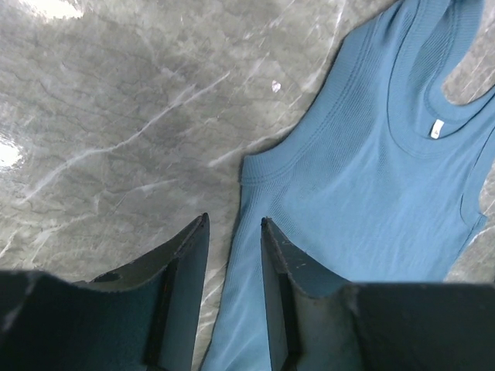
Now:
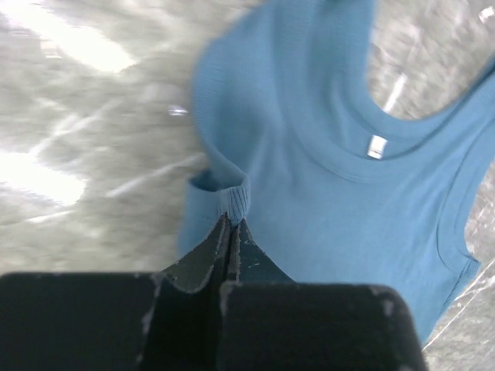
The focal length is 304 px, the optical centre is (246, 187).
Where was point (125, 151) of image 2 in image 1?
[228, 123]
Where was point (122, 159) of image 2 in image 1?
[225, 131]
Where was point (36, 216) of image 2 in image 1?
[144, 184]
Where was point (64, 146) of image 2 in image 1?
[178, 116]
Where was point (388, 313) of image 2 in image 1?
on the gripper
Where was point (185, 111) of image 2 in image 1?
[282, 87]
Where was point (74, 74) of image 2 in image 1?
[196, 45]
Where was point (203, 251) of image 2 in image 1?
on the gripper
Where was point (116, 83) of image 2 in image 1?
[230, 57]
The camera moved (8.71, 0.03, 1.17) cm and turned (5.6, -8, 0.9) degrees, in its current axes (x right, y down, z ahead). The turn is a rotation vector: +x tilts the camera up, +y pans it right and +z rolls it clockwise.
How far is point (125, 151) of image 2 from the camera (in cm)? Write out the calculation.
In image 1: (228, 123)
Lens distortion: small
Without the rotation = (228, 123) rotated by (-5.6, 8, -0.9) degrees = (270, 153)
Shift in x = 270 - 125 = 145 px
Pixels from centre = 270 - 246 = 24 px
Depth = (focal length * move right - pixels from centre * move ahead) / shift = (304 * 8.71 - 24 * 1.17) / 145 = (2647.84 - 28.08) / 145 = 2619.76 / 145 = 18.1 cm
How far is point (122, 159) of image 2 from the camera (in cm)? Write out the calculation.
In image 1: (225, 131)
Lens distortion: small
Without the rotation = (225, 131) rotated by (-5.6, 8, -0.9) degrees = (267, 161)
Shift in x = 267 - 122 = 145 px
Pixels from centre = 267 - 246 = 21 px
Depth = (focal length * move right - pixels from centre * move ahead) / shift = (304 * 8.71 - 21 * 1.17) / 145 = (2647.84 - 24.57) / 145 = 2623.27 / 145 = 18.1 cm
